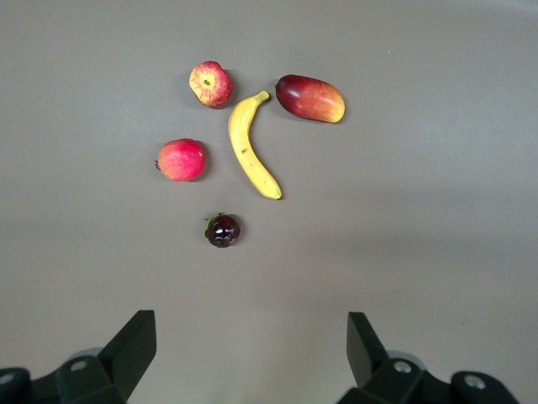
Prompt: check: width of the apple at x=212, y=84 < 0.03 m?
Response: no

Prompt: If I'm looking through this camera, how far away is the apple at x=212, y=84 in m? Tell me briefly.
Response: Close to 0.524 m.

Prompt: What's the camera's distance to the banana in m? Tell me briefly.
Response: Estimated at 0.555 m.

